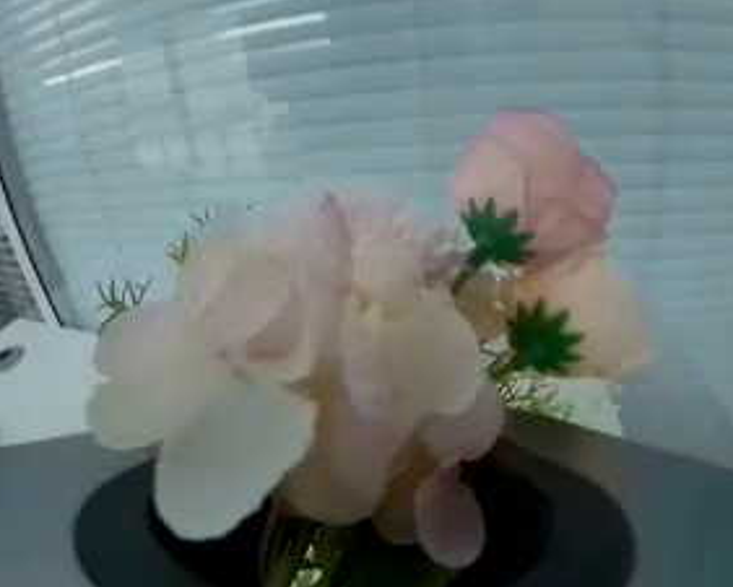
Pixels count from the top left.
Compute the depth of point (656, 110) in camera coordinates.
I'd say 23.6 cm.

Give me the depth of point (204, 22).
Looks like 26.3 cm.

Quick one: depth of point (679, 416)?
It's 39.7 cm away.

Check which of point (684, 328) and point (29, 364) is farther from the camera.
Point (29, 364) is the more distant one.

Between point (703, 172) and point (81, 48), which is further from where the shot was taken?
My answer is point (81, 48).

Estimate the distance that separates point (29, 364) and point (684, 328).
My estimate is 76.7 cm.

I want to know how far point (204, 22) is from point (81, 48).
Looks like 15.7 cm.

